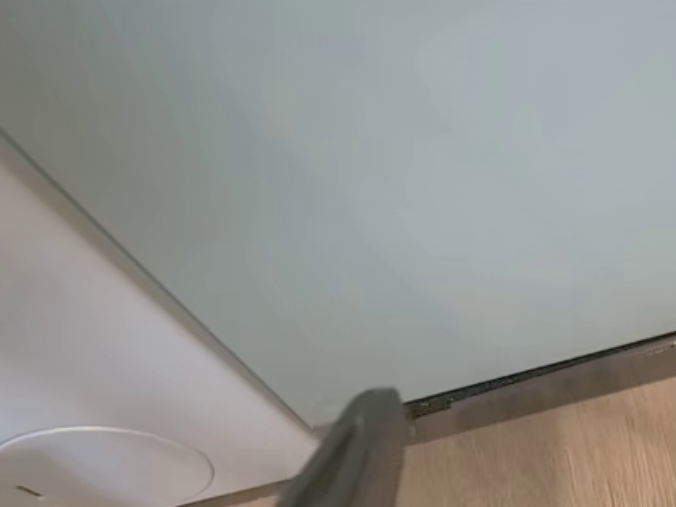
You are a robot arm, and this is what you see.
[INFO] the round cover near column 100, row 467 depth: 47.2 centimeters
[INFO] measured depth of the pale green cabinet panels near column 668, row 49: 25.3 centimeters
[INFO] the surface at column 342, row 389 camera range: 41.1 centimeters
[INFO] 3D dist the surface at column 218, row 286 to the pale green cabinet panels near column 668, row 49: 20.2 centimeters
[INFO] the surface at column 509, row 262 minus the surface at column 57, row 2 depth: 8.6 centimeters
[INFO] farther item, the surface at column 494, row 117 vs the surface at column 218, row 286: the surface at column 218, row 286
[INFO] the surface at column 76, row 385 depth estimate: 40.4 centimeters
